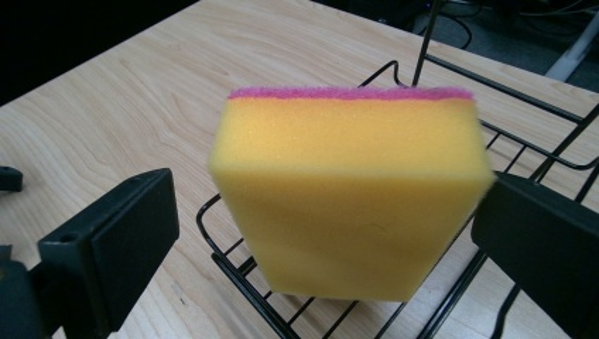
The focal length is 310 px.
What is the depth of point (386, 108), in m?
0.080
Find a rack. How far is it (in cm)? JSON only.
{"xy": [291, 310], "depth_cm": 18.9}
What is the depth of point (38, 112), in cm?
33.3
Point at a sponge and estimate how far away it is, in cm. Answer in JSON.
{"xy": [351, 168], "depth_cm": 7.2}
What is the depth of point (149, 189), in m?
0.077
